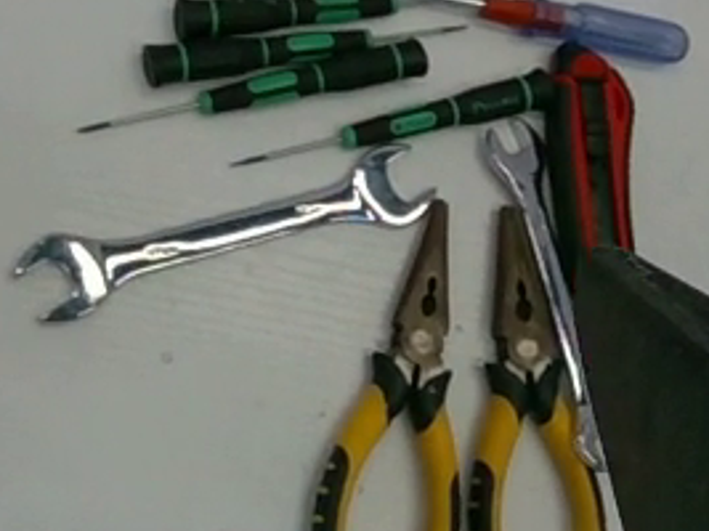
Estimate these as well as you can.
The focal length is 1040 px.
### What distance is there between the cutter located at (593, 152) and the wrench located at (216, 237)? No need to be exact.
0.17 m

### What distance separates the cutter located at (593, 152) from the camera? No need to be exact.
0.45 m

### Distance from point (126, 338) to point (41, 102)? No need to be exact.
0.10 m

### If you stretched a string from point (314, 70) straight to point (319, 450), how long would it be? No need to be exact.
0.15 m

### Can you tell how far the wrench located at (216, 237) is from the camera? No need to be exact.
0.40 m

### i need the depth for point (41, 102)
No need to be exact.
0.39 m

